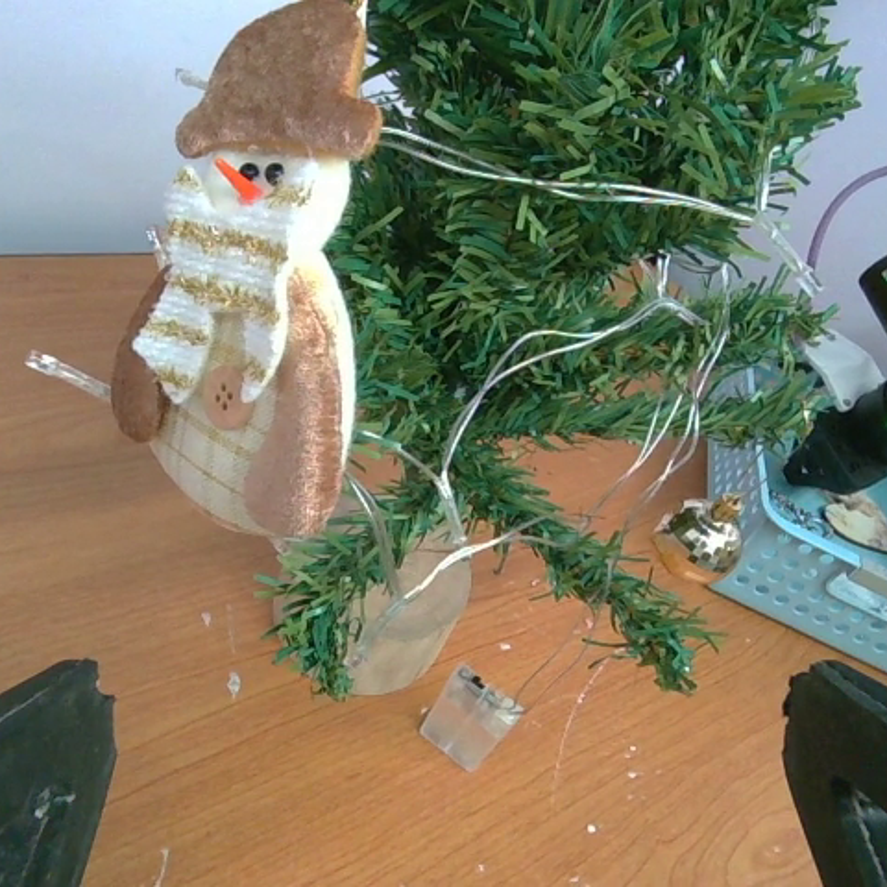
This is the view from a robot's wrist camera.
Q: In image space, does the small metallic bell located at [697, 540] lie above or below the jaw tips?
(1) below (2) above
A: (2) above
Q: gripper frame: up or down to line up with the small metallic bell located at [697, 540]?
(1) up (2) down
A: (2) down
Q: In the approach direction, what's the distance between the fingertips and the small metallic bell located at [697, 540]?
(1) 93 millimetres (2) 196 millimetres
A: (2) 196 millimetres
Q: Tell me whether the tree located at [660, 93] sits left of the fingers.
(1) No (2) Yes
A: (1) No
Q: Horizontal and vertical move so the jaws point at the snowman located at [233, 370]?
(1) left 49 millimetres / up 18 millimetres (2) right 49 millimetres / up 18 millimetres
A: (1) left 49 millimetres / up 18 millimetres
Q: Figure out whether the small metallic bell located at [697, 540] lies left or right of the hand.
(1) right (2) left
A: (1) right
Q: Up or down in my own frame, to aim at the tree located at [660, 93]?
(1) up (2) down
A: (1) up
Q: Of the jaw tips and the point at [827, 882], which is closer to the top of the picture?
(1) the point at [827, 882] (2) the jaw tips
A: (2) the jaw tips
